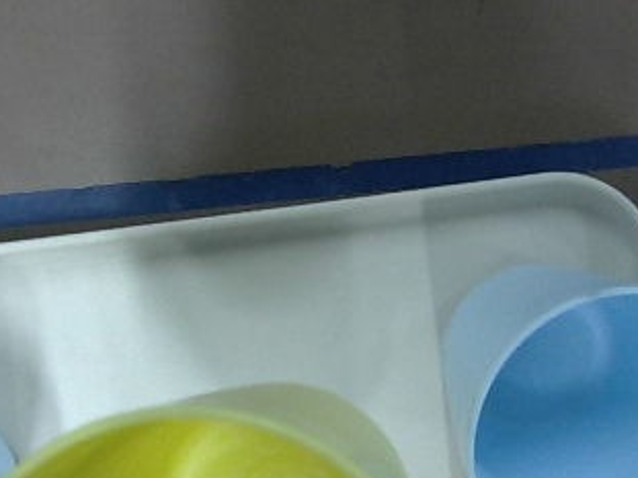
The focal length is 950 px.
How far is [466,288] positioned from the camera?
0.296 meters

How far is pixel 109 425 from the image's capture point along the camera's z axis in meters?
0.167

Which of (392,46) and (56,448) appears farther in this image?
(392,46)

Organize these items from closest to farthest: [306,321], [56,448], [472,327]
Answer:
[56,448]
[472,327]
[306,321]

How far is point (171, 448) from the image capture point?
0.688 feet

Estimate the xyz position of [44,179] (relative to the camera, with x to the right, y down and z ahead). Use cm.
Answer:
(-8.1, -1.7, 28.5)

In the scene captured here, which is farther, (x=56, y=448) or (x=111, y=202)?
(x=111, y=202)

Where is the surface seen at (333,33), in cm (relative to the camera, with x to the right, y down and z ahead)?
(0.4, -6.1, 28.5)

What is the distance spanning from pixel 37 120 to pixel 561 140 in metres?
0.157

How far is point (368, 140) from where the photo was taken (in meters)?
0.290

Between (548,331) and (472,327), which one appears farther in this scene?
(548,331)

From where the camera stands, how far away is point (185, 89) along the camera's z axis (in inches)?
11.17

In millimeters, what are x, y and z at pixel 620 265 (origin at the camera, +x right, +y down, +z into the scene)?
(95, 8, 295)

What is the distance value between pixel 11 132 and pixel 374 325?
0.401 feet

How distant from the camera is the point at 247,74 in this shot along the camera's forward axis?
0.285 metres

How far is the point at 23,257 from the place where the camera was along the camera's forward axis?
0.286m

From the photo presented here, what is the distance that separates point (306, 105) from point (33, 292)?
9.9 centimetres

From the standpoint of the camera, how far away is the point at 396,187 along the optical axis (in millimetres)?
293

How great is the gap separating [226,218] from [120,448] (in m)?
0.107

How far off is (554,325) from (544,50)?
8.6cm

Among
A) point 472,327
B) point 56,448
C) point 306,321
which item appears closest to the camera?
point 56,448

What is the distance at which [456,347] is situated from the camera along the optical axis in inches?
11.02
